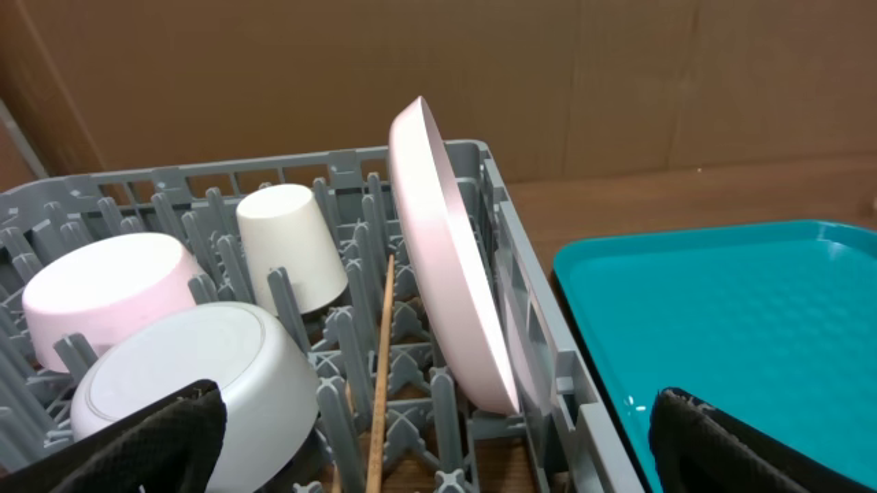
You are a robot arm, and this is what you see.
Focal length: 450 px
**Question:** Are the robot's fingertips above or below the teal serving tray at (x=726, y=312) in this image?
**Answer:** Below.

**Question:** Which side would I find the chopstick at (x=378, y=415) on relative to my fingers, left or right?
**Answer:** Left.

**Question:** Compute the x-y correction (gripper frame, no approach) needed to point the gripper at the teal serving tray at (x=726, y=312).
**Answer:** Right: 9.0 inches; down: 5.1 inches.

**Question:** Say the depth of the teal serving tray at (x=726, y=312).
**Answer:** 13.9 inches.

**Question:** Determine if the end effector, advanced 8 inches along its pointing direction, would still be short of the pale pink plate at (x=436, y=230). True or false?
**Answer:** False.

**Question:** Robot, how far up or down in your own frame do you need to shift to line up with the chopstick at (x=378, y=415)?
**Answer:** Down: 5.0 inches.

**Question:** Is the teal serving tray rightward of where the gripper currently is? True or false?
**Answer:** True.

